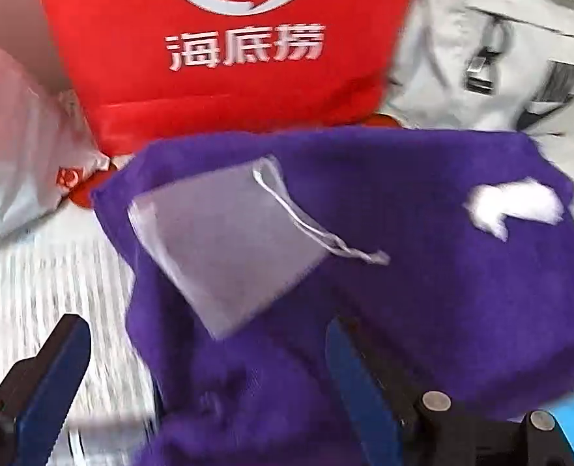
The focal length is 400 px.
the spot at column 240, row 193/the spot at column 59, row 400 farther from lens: the spot at column 240, row 193
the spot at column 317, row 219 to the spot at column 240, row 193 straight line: 56 mm
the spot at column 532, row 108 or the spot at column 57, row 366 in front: the spot at column 57, row 366
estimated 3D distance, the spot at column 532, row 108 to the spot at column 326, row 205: 224 mm
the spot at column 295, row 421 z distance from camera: 194 mm
